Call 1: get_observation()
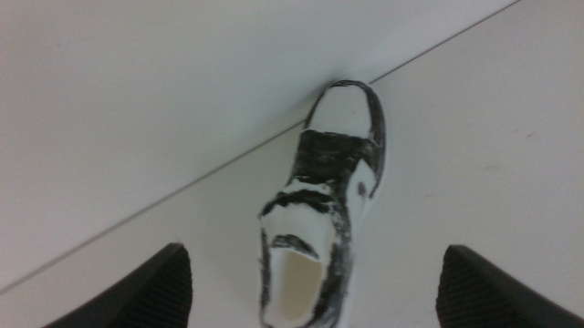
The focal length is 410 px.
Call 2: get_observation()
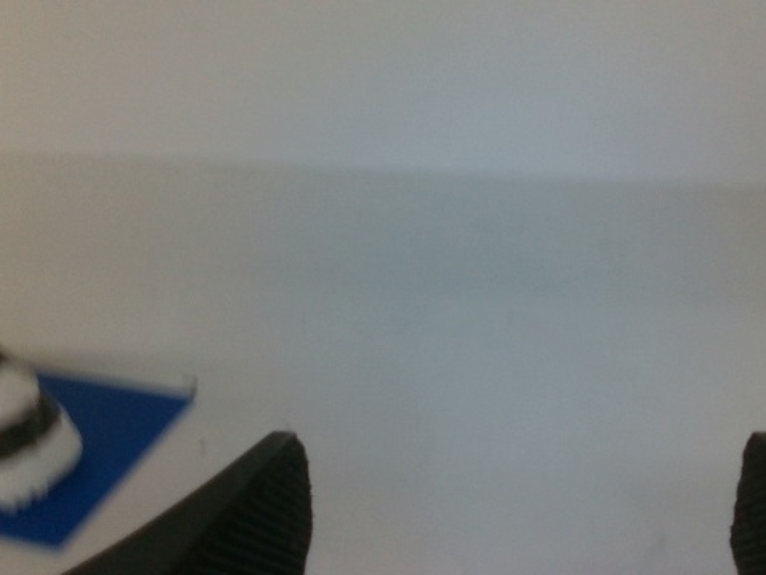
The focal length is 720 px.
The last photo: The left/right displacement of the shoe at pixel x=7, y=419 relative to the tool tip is 8.3 in to the left.
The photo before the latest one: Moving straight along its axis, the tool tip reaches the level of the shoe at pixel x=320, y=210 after 3.3 in.
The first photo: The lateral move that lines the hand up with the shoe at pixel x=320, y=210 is 0.3 in to the right.
